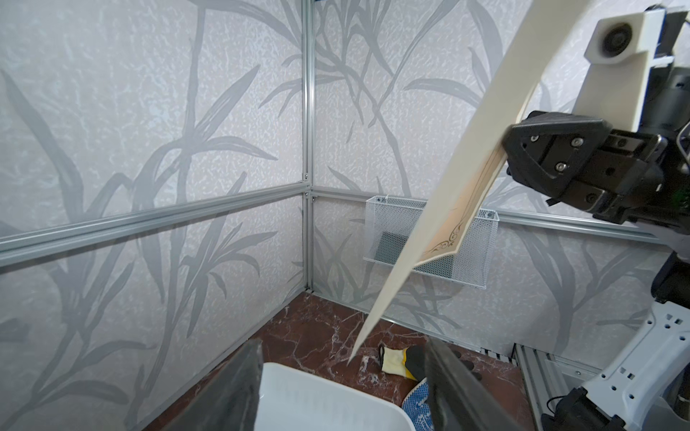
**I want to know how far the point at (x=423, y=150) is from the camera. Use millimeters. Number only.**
734

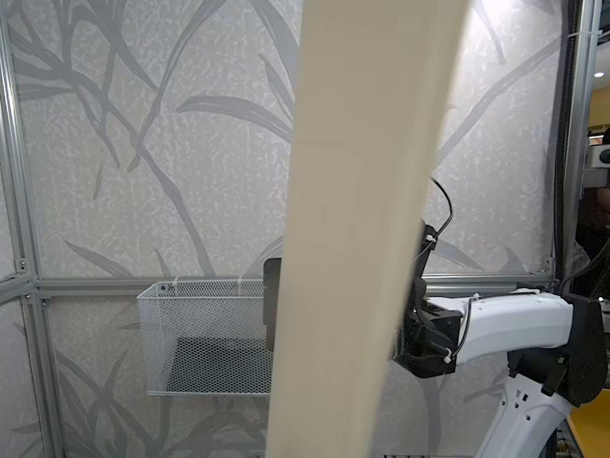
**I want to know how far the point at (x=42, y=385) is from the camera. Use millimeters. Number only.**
797

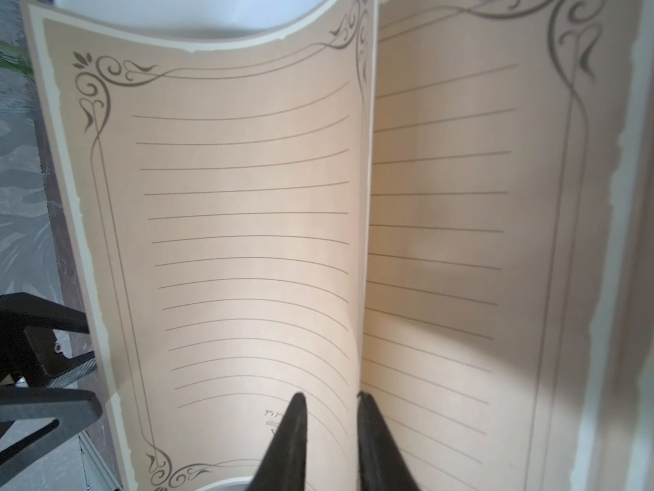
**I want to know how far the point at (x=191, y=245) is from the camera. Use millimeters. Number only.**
145

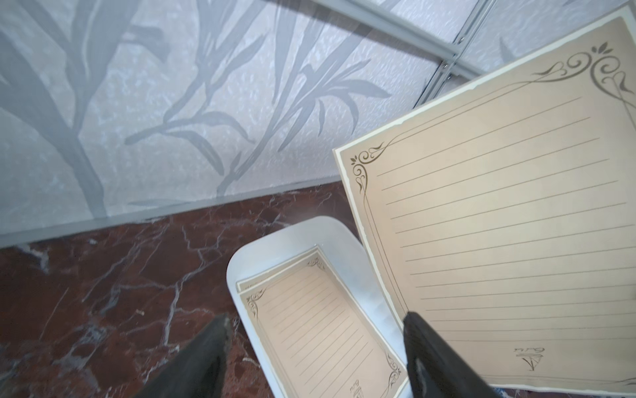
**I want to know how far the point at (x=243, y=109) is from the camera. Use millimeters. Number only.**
418

